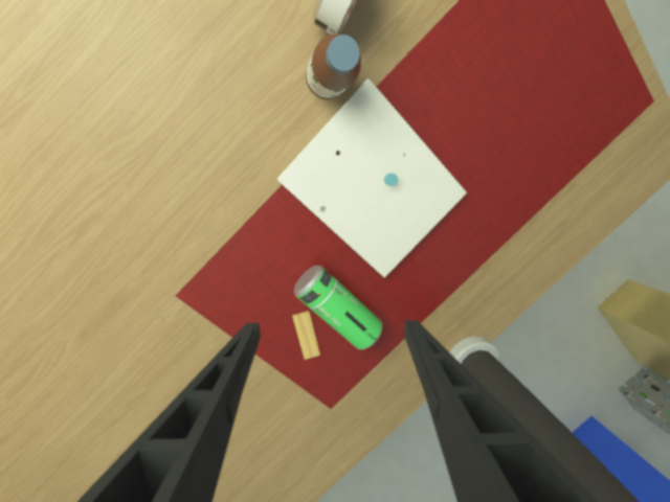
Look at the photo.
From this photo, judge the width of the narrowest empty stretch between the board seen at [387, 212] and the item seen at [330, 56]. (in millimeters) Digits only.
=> 12
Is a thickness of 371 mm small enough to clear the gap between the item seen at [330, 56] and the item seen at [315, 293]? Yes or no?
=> No
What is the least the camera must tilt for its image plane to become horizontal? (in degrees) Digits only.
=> 19
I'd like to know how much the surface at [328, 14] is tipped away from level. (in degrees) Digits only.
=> 61
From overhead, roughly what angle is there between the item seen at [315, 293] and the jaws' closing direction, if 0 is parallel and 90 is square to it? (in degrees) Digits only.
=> 47
